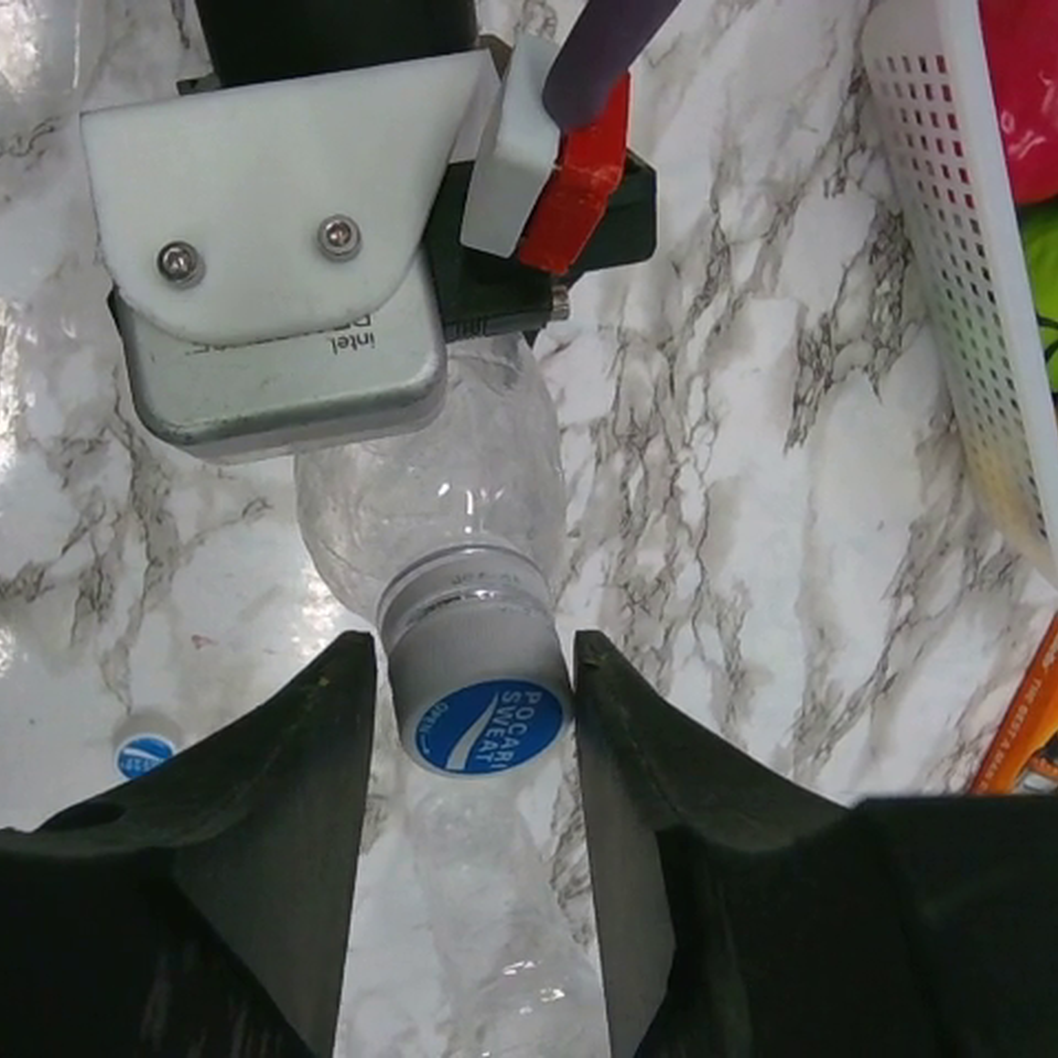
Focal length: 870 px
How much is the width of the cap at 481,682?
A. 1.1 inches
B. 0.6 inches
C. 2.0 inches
A.
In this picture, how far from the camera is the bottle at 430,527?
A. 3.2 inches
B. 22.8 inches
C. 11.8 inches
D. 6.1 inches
D.
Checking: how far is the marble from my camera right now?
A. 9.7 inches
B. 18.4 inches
B.
